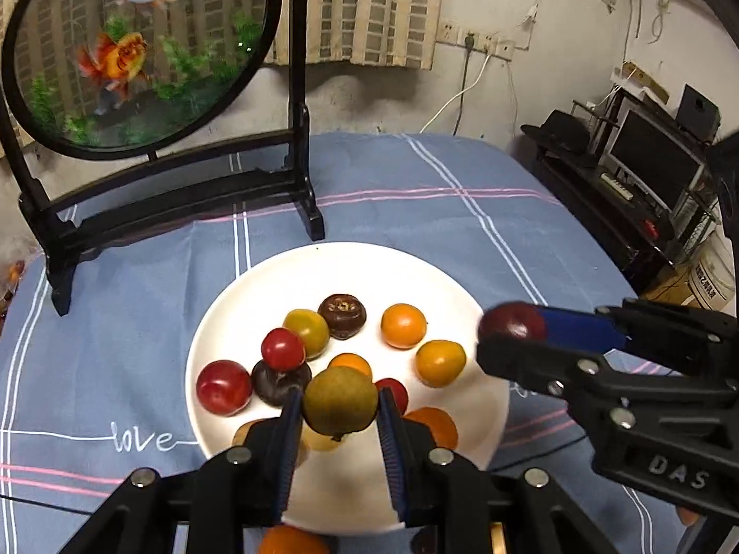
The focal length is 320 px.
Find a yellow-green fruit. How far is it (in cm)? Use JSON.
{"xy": [339, 400], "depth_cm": 10.9}
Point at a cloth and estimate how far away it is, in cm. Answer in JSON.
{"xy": [83, 402], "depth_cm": 22.5}
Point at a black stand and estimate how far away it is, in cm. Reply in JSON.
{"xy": [66, 244], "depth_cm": 30.0}
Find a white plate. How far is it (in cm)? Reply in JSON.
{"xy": [339, 489], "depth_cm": 20.1}
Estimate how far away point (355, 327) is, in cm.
27.1
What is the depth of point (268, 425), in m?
0.096
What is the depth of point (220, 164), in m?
0.458
